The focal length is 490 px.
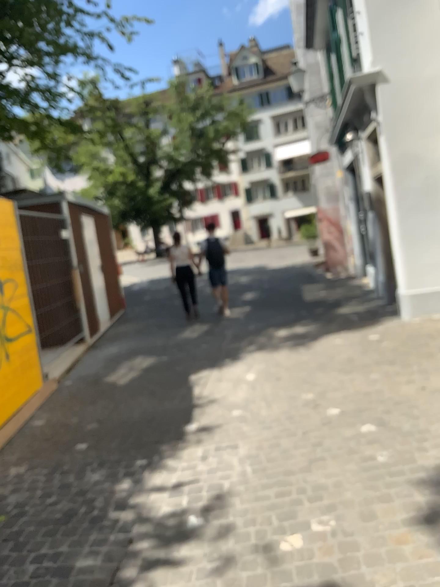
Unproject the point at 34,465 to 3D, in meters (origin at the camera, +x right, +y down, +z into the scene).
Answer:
(-1.36, 1.27, 3.62)

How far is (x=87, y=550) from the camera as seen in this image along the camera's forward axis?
2.54 m

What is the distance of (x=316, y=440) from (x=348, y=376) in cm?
124

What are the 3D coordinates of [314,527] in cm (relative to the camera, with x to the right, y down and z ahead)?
(43, 110, 231)

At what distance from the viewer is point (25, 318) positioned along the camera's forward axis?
499cm

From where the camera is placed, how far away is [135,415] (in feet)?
14.6

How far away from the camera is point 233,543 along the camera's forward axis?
2344 mm

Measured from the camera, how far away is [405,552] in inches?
79.4

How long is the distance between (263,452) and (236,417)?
0.76 m

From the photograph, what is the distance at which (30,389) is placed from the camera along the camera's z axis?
4.96m

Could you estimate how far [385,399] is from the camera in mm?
3635

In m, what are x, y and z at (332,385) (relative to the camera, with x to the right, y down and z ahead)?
(0.94, 0.79, 4.19)

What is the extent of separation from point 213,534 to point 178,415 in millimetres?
1885

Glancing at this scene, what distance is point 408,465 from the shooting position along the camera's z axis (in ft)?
8.71

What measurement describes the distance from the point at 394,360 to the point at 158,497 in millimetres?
2564

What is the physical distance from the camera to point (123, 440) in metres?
3.90
